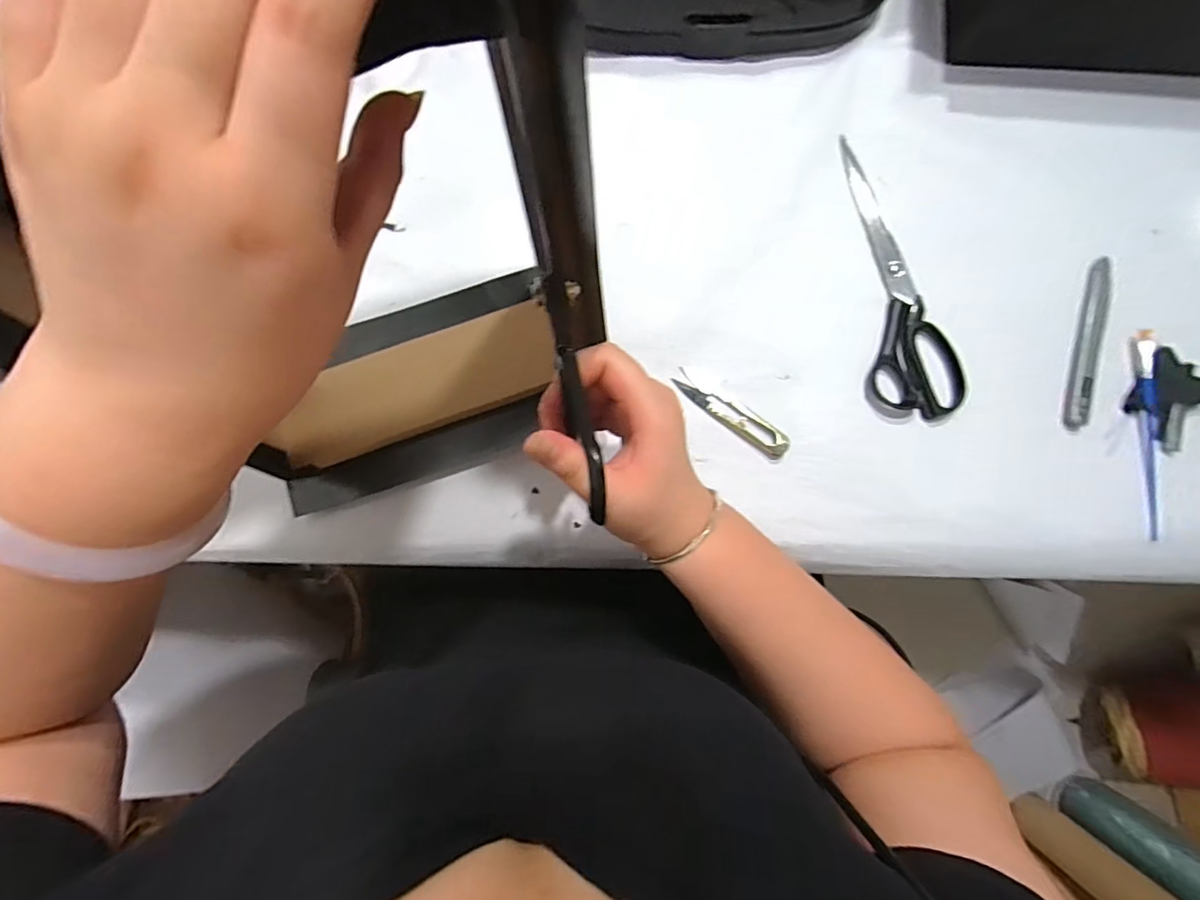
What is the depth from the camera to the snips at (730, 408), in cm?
43.3
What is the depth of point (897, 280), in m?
0.44
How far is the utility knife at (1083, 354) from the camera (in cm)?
44.1
